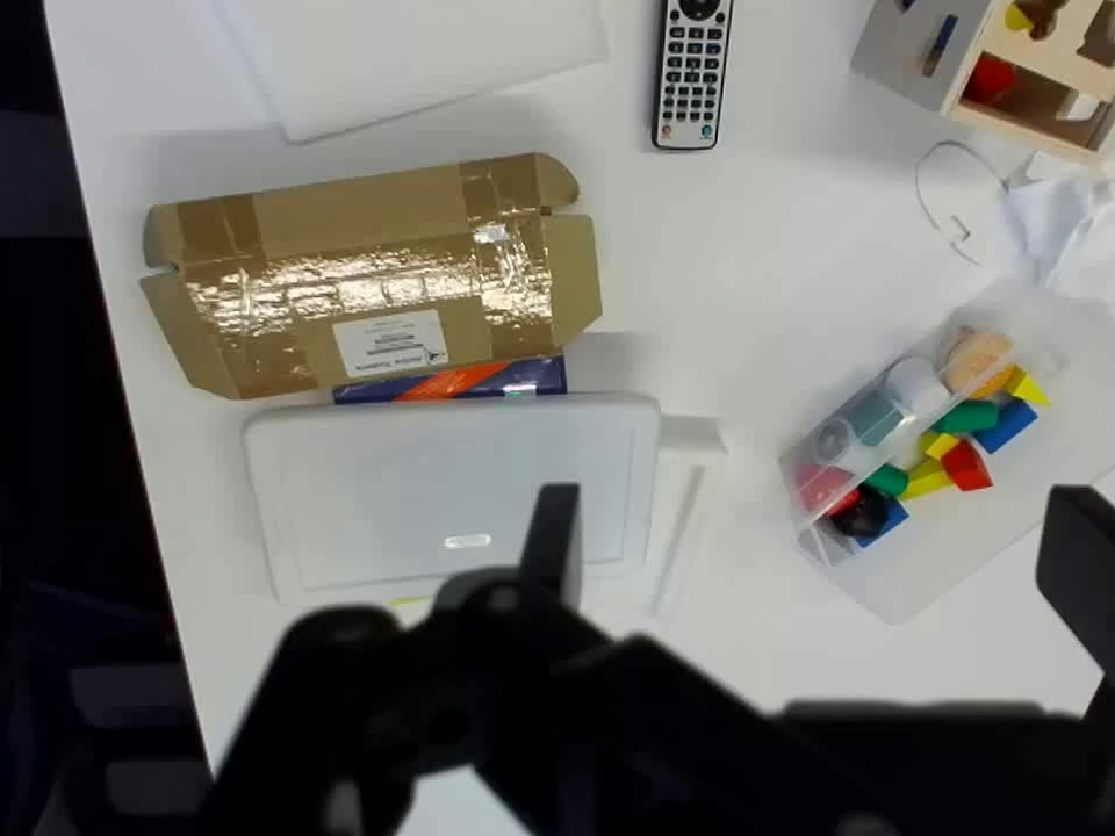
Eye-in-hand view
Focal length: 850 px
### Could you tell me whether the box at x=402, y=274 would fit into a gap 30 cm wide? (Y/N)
Y

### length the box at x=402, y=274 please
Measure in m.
0.313 m, roughly.

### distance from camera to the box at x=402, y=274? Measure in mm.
It's roughly 616 mm from the lens.

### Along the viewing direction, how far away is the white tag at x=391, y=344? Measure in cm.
Around 65.2 cm.

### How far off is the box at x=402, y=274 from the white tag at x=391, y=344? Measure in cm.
Somewhere around 6.2 cm.

